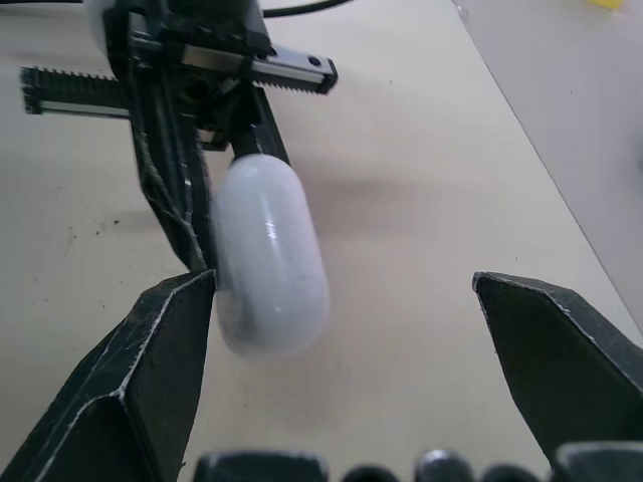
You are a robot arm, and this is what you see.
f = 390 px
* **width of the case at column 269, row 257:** 1 in
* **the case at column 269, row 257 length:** 2 in
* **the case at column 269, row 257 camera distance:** 4 in
